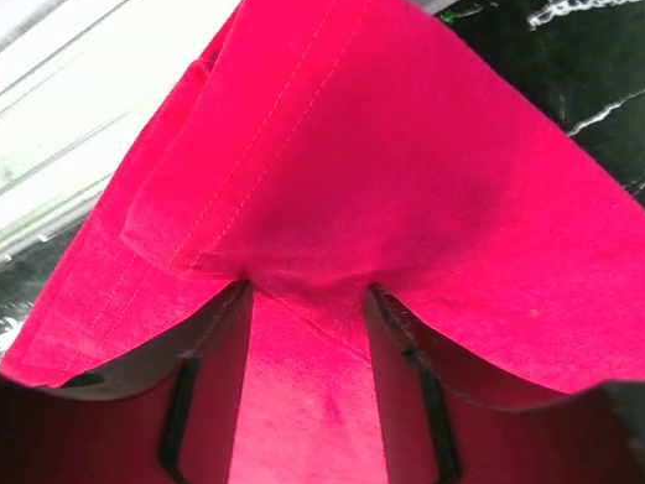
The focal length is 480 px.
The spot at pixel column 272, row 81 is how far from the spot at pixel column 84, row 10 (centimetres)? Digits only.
8.9
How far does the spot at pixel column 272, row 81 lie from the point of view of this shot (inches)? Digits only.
4.5
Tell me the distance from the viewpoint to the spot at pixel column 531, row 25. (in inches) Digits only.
4.3
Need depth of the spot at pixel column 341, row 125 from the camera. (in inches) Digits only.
4.7
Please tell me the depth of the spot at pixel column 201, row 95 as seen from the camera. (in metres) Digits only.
0.120
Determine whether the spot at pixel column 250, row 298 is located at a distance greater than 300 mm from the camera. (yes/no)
No.
